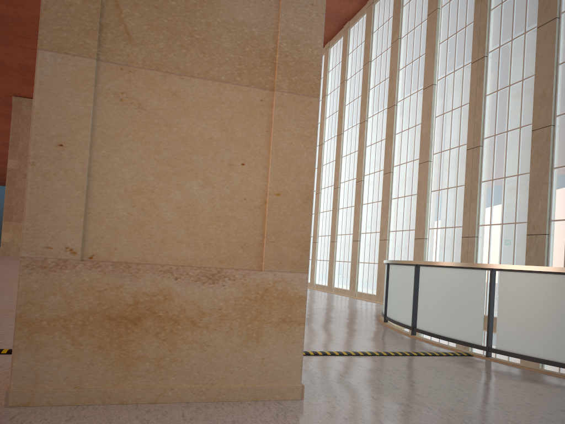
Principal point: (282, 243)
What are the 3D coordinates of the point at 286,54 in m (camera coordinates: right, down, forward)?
(0.05, -2.18, 5.64)

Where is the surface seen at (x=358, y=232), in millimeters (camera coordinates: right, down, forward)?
(4387, -686, 28231)

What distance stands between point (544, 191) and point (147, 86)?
47.3ft

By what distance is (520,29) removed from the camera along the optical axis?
17434 millimetres

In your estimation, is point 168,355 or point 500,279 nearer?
point 168,355

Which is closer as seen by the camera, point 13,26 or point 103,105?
point 103,105

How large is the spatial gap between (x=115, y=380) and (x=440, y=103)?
20.3 meters

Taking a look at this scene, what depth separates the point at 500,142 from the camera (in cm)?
1795

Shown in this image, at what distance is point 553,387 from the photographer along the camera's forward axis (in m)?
7.11

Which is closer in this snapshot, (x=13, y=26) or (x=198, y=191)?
(x=198, y=191)

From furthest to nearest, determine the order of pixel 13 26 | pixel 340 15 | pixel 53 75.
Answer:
pixel 13 26 > pixel 340 15 > pixel 53 75

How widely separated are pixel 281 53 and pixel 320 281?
28425 millimetres

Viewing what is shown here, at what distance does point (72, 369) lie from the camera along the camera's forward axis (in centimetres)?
492

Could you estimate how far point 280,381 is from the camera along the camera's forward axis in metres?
5.58

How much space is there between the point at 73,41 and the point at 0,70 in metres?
49.0

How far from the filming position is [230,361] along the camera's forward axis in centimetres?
541

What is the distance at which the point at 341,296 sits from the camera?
76.6 feet

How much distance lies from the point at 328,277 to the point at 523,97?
17.5 meters

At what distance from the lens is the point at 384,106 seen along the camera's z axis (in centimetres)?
2666

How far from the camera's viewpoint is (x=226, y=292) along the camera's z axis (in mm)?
5399

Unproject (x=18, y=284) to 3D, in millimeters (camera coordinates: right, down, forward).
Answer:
(-2583, 391, 4777)

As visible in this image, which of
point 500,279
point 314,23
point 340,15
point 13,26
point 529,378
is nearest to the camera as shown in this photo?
point 314,23

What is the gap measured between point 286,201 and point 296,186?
22 centimetres
